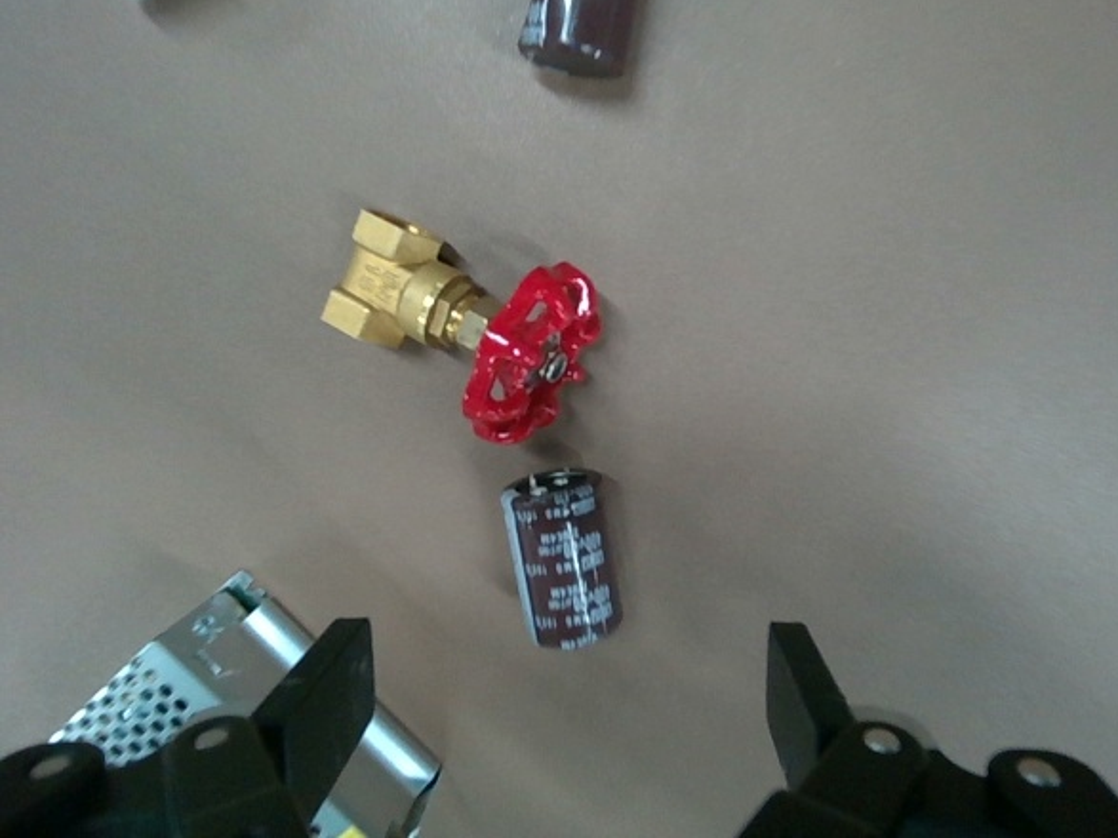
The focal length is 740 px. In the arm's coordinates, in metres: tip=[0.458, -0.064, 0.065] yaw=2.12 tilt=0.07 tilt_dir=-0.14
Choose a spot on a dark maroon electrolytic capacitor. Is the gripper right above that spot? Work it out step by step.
Dark maroon electrolytic capacitor: pixel (560, 560)
Spot straight below the gripper: (587, 580)
Offset right in the picture ≈ -0.008 m
Offset up in the picture ≈ 0.006 m
Picture right, in the arm's axes = (cos(yaw), sin(yaw)) = (cos(2.12), sin(2.12)) = (-0.522, 0.853)
Picture up, in the arm's axes = (-sin(yaw), cos(yaw)) = (-0.853, -0.522)
Move = offset right × picture right + offset up × picture up = -0.008 × (-0.522, 0.853) + 0.006 × (-0.853, -0.522) = (-0.001, -0.010) m
Target = tip + move = (0.458, -0.064) + (-0.001, -0.010) = (0.457, -0.074) m
Distance to move = √((-0.001)² + (-0.010)²) = 0.010 m
Lined up (within 0.02 m)? 0.010 < 0.02, so yes
